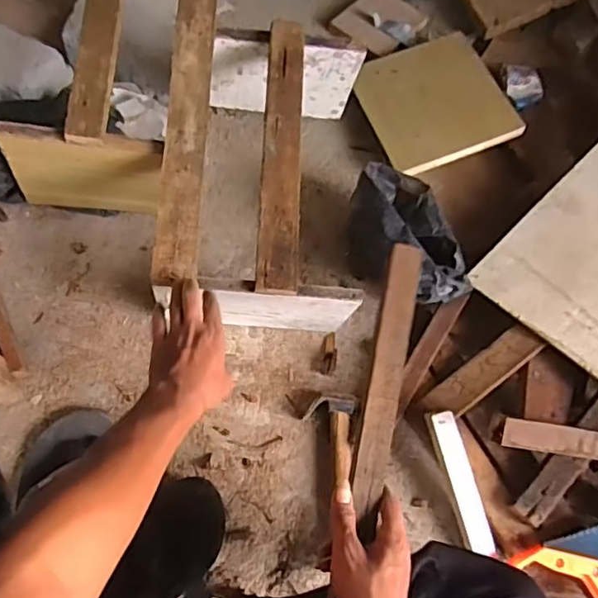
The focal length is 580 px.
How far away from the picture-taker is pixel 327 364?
0.811m

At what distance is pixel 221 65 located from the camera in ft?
2.654

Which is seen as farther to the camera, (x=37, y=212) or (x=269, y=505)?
(x=37, y=212)

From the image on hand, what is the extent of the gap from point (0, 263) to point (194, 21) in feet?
1.400

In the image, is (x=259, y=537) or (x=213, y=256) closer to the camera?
(x=259, y=537)

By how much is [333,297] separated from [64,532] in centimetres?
44.7

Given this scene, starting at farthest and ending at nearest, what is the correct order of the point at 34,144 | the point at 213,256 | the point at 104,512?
the point at 213,256 > the point at 34,144 > the point at 104,512

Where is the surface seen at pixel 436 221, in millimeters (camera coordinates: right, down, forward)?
(184, -104, 845)

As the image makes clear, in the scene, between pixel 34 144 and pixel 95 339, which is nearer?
pixel 34 144

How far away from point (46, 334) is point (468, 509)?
598 mm

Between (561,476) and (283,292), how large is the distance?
405 millimetres

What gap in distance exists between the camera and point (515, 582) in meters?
0.541

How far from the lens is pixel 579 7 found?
1096 millimetres

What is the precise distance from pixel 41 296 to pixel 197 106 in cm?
34.3

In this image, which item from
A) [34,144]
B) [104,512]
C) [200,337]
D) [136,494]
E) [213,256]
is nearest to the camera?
[104,512]

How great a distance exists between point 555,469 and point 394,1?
2.600 feet

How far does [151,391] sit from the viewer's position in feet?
1.701

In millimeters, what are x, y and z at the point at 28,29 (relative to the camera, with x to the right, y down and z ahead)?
(-461, -458, 964)

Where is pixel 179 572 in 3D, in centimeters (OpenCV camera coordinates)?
(-14.0, 32.2, 64.8)

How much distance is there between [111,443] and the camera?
0.413 meters

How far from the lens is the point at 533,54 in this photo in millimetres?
1044

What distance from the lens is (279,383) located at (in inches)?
31.32

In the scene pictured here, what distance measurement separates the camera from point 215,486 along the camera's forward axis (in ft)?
2.376
